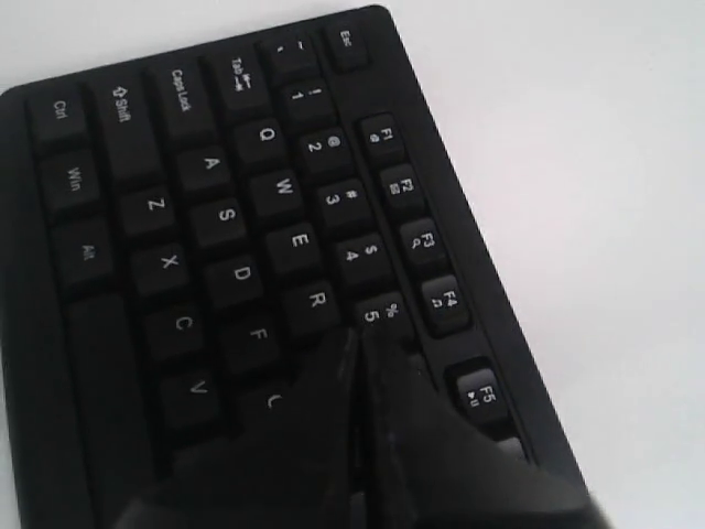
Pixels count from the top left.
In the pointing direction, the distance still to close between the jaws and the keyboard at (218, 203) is 2.3 inches.
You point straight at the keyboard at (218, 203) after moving 1.6 inches to the left and 1.1 inches up.
